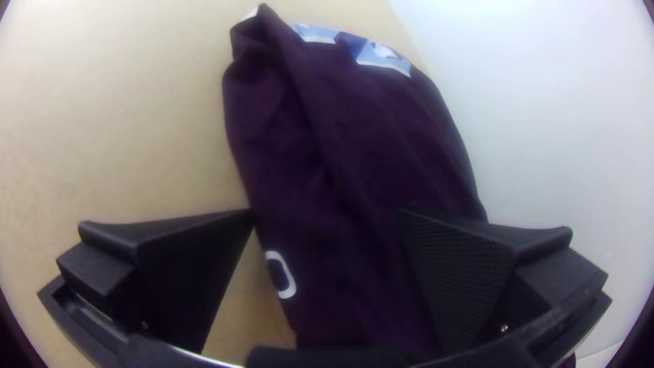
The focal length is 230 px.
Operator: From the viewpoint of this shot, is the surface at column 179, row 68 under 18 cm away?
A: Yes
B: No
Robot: A: Yes
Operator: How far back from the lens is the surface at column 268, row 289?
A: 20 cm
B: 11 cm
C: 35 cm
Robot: B: 11 cm
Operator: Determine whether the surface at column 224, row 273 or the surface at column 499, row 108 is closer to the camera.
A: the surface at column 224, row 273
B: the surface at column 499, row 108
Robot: A: the surface at column 224, row 273
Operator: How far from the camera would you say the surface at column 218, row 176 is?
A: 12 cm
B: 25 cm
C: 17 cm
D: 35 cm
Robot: A: 12 cm
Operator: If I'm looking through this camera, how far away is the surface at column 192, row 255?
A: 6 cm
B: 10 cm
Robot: A: 6 cm
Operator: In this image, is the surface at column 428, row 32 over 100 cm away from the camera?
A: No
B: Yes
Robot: A: No
